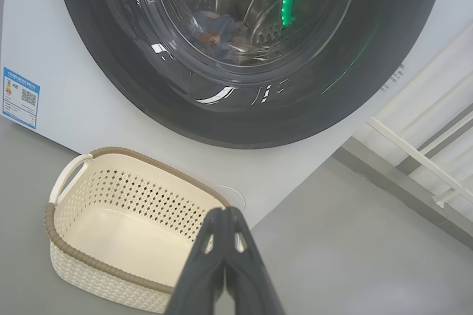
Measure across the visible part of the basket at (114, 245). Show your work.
Real size ~ 23.1 cm
Opposite edges: (90, 292), (158, 163)
Apparent size = sqrt((158 - 90)**2 + (292 - 163)**2) = 146 px
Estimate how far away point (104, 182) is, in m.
0.510
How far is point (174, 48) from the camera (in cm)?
42.6
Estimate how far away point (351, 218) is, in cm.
106.9
